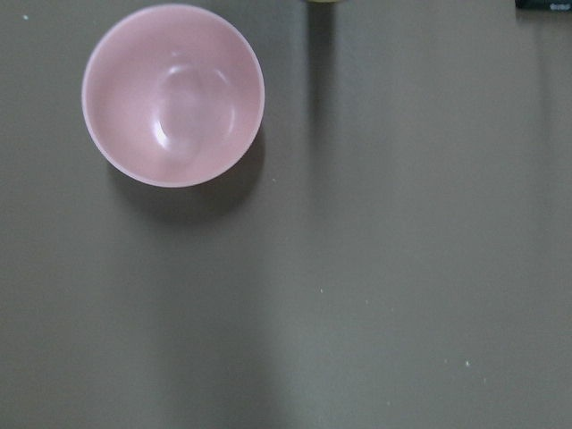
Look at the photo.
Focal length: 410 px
Q1. How far into the scene is the surface at (x=367, y=344), counting from the camera (millimeters)?
A1. 353 millimeters

Q2. How far into the scene is the surface at (x=264, y=19), counting from the camera (millimeters)?
A2. 367 millimeters

Q3. Can you tell how far the surface at (x=411, y=59) is from the camera (millimeters)?
A3. 363 millimeters

Q4. Please report the distance between the lens and the surface at (x=388, y=293). I need it in millimeters.
A4. 355 millimeters

Q5. How far back from the lens is the surface at (x=314, y=311) (millimeters)?
A5. 355 millimeters

Q6. From the viewpoint of this shot, is the surface at (x=14, y=77) under 180 millimeters away? Reply YES or NO.
A6. NO

